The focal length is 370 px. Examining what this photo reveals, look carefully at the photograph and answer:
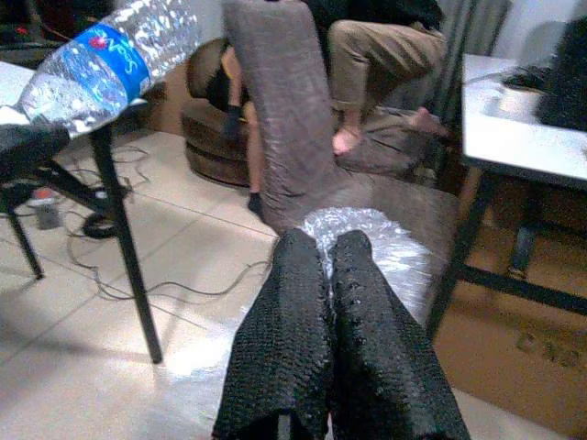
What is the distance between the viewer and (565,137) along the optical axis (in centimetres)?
65.4

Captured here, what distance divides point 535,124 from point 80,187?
3.005ft

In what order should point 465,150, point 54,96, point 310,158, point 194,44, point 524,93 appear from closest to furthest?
point 54,96 → point 194,44 → point 465,150 → point 524,93 → point 310,158

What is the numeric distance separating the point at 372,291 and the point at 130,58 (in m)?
0.24

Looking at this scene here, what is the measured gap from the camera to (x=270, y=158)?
0.84m

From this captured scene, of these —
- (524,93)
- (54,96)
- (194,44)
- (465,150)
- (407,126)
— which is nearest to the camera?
(54,96)

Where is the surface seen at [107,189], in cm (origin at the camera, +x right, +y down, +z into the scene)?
(-35.7, -4.4, 71.3)

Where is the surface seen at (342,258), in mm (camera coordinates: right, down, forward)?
(11, 10, 83)

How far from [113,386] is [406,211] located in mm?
855

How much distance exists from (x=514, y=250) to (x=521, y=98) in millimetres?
348

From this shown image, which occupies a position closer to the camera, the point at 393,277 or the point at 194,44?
the point at 393,277

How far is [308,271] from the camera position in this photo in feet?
0.25

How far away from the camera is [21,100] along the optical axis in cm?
21.5

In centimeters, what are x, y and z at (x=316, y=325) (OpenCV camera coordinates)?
(0.4, 1.9, 6.2)

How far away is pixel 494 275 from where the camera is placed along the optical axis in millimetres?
649

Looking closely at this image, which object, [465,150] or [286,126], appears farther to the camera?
[286,126]

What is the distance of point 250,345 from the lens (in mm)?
62

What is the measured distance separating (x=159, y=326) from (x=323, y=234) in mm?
1108

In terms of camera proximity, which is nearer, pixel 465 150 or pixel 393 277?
pixel 393 277

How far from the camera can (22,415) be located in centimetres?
85.7

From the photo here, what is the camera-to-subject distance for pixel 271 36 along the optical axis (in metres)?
0.81

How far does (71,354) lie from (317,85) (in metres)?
0.98

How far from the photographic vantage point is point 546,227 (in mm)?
624
